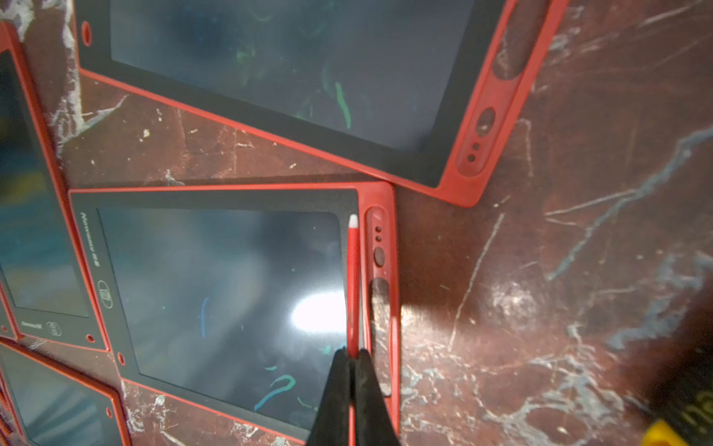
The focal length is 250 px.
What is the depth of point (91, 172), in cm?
16.7
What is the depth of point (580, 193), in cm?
8.5
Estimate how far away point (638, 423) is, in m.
0.094
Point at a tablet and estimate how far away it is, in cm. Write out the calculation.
Location: (219, 265)
Opposite edges: (232, 186), (238, 419)
Span in pixels = √((238 − 232)² + (419 − 186)²) = 233 px
Real span ≈ 14.3 cm
Depth = focal length × real span ÷ span in pixels = 250 × 14.3 ÷ 233 = 15.3 cm
